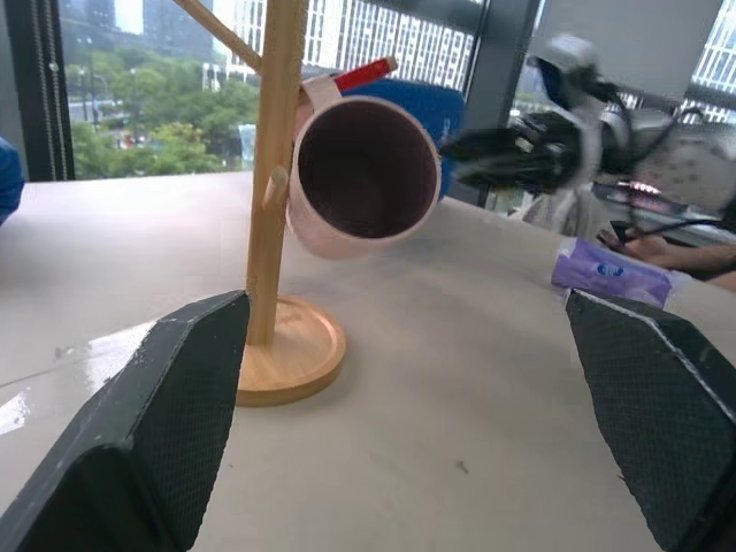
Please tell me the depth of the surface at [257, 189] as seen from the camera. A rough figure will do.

25 cm

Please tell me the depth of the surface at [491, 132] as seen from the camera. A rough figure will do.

41 cm

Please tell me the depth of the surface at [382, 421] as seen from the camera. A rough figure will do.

27 cm

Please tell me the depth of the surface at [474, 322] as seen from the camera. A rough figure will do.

40 cm

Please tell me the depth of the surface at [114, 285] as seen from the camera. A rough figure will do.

34 cm

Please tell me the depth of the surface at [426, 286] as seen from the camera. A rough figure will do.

45 cm

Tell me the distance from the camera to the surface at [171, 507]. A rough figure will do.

6 cm

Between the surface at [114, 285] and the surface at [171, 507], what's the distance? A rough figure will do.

33 cm

